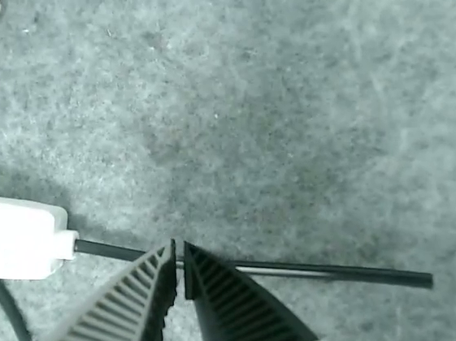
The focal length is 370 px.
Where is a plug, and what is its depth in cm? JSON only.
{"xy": [15, 239], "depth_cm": 14.1}
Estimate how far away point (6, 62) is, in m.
0.160
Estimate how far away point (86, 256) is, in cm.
15.7
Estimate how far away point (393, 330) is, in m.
0.133
